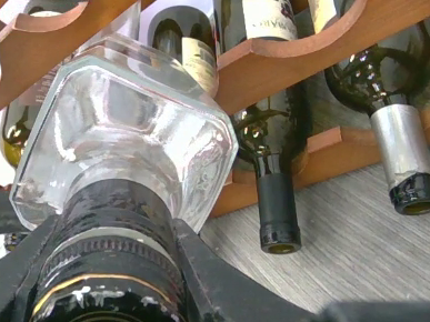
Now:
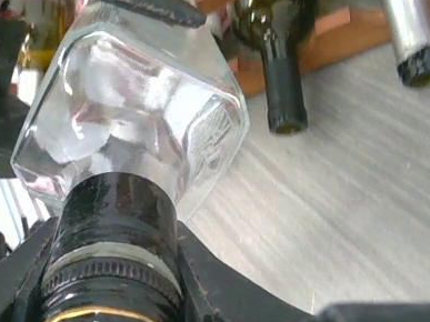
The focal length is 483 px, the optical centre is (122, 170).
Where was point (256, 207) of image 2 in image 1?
out of view
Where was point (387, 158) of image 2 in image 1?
[385, 286]
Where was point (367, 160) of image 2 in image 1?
[364, 286]
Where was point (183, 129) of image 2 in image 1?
moved
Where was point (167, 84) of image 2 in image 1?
moved
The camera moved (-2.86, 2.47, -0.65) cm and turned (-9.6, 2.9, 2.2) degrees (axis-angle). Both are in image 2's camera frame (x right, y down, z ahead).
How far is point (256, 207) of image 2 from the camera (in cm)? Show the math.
In image 1: out of view, so can't triangulate
Depth by eye ~ 40.7 cm
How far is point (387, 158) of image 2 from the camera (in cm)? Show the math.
In image 1: (385, 286)
Lens distortion: small
Corrected for the turn = (385, 286) rotated by (9.6, -2.9, -2.2) degrees = (351, 192)
Shift in x = 351 - 387 = -36 px
Pixels from centre = 351 - 122 = 229 px
Depth = (focal length * move right - pixels from centre * move ahead) / shift = (483 * (-2.86) - 229 * (-0.65)) / (-36) = (-1381.38 - (-148.85)) / (-36) = -1232.53 / (-36) = 34.2 cm
